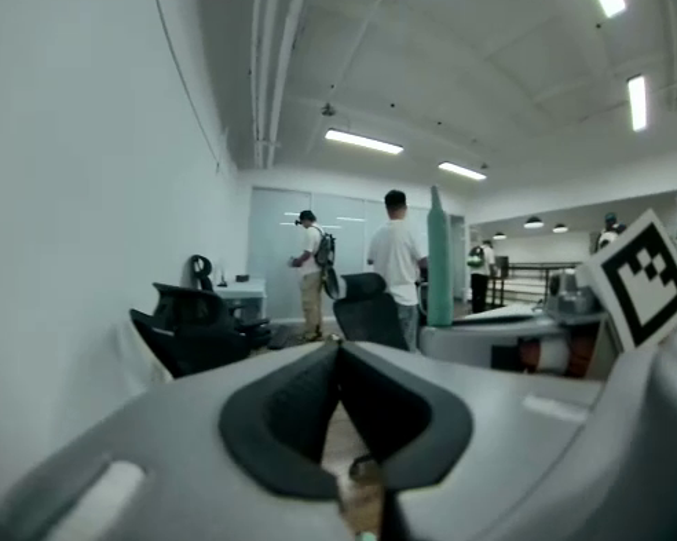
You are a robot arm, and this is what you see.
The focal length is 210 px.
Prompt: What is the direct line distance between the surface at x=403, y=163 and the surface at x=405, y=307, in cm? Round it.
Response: 377 cm

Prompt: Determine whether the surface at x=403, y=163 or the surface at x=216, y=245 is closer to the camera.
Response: the surface at x=216, y=245

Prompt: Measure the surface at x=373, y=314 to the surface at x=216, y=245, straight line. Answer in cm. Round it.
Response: 195 cm

